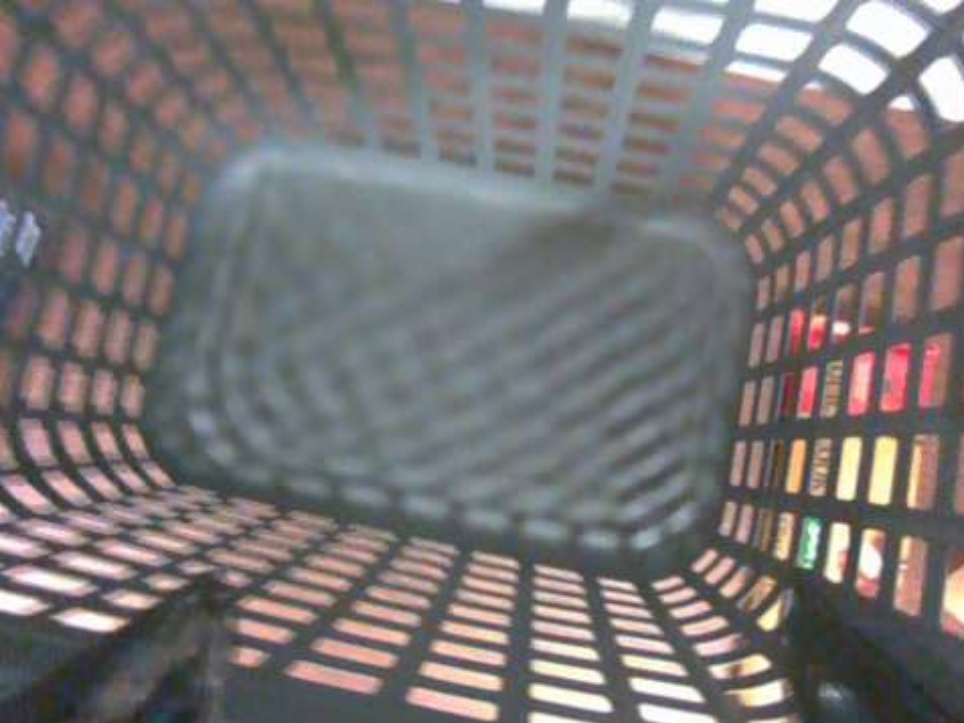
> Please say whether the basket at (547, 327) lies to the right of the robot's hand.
yep
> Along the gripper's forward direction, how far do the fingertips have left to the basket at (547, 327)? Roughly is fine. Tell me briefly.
Still 32 centimetres.
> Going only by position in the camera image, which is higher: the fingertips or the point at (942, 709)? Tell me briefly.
The fingertips are higher in the camera image.
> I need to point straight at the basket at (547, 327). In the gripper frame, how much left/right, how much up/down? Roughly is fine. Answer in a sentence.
Move the gripper 2 centimetres to the right and 8 centimetres down.
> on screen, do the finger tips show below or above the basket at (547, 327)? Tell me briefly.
In the photo, the finger tips are below the basket at (547, 327).
